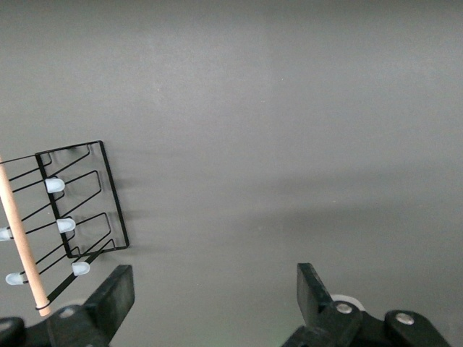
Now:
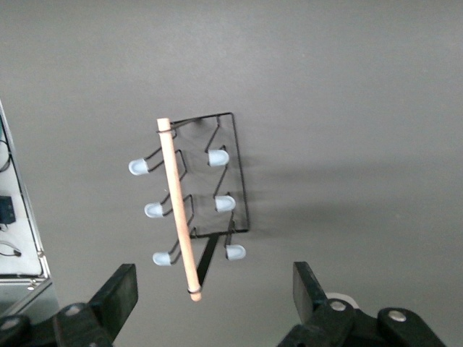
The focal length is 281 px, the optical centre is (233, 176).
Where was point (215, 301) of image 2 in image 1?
hidden
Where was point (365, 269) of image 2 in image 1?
[239, 277]
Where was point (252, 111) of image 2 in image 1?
[120, 139]
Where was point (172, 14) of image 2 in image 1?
[38, 54]
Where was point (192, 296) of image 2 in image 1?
[40, 312]
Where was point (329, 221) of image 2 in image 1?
[200, 235]
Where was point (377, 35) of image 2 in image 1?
[219, 71]
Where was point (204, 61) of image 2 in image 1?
[72, 95]
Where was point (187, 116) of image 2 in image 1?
[61, 144]
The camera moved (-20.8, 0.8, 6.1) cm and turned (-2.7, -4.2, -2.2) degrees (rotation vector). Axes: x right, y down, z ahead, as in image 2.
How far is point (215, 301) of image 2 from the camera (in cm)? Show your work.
In image 1: hidden, so can't triangulate
Depth ~ 58.7 cm
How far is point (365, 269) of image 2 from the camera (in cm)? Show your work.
In image 1: (239, 277)
Lens distortion: small
Corrected for the turn = (239, 277) rotated by (2.7, 4.2, 2.2) degrees = (256, 263)
Parallax in x = 256 - 365 = -109 px
Pixels from centre = 256 - 233 = 23 px
Depth = (focal length * move right - pixels from centre * move ahead) / parallax = (281 * (-20.8) - 23 * 6.1) / (-109) = (-5844.8 - 140.3) / (-109) = -5985.1 / (-109) = 54.9 cm
